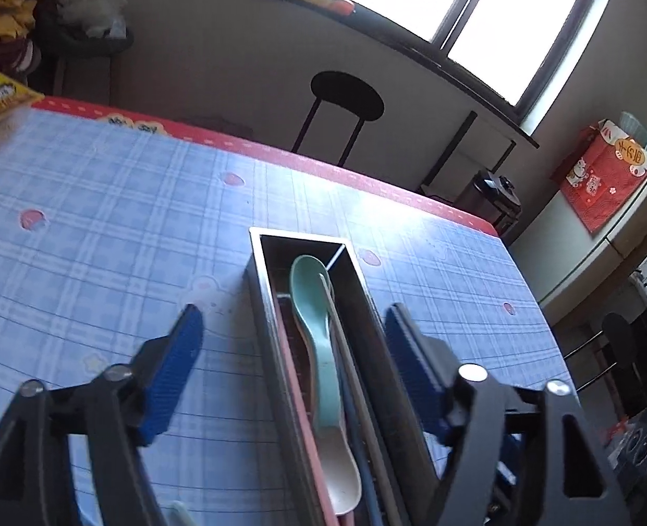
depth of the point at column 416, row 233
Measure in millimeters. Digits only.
457
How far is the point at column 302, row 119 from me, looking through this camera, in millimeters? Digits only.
1112
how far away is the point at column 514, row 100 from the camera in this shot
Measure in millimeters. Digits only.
1339
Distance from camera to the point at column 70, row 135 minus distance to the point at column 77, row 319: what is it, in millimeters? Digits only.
92
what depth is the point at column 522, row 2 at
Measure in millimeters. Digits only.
897
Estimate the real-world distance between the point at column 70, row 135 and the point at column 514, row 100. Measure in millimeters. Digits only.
1857
